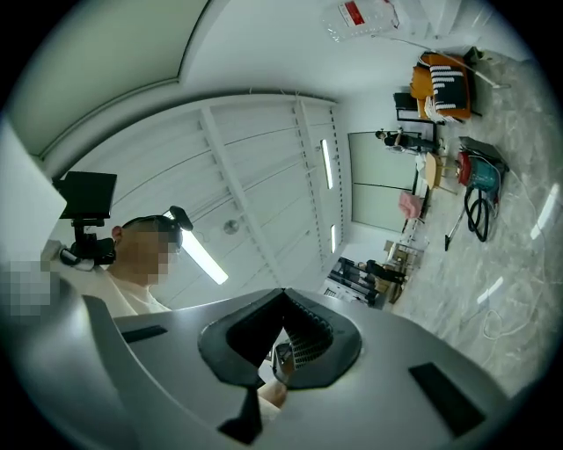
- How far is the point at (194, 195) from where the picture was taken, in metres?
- 1.516 m
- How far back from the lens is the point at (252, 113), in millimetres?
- 1708 mm
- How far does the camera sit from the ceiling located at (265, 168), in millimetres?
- 2163 mm
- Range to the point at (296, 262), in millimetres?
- 3550 mm
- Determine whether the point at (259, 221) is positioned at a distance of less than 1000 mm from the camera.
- nope
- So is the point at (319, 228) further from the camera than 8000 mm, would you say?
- nope
